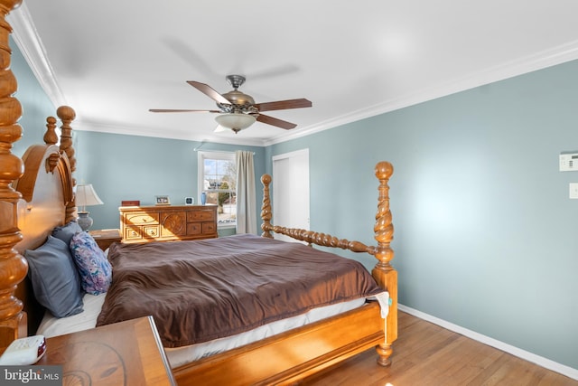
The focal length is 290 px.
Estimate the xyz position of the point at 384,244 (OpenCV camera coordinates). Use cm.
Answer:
(74, 40, 228)

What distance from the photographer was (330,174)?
4.44 metres

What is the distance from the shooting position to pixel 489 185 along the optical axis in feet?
8.70

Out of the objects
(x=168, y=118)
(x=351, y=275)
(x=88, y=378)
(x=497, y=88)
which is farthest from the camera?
(x=168, y=118)

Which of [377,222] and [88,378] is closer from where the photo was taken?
[88,378]

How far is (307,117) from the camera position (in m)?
4.18

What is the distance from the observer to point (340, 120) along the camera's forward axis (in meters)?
4.20

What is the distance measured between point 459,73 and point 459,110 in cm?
37

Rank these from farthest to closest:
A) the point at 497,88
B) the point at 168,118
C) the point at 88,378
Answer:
the point at 168,118 → the point at 497,88 → the point at 88,378

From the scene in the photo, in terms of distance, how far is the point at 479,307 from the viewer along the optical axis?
8.88 ft

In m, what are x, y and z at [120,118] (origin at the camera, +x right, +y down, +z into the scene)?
(-2.36, -1.04, 4.09)

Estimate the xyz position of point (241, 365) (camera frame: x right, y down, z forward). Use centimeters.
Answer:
(-25, 92, 157)

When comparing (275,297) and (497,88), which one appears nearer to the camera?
(275,297)

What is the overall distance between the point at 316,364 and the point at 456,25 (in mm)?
2403

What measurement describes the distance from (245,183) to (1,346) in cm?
473

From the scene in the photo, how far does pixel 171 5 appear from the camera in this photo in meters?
1.72

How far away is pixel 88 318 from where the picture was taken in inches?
55.7

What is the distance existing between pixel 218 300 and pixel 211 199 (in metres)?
4.00

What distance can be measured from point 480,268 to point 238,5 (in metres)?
2.92

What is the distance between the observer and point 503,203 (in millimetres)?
2562

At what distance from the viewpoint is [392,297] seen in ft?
7.48

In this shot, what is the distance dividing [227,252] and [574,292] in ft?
8.95

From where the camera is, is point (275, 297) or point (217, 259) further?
point (217, 259)
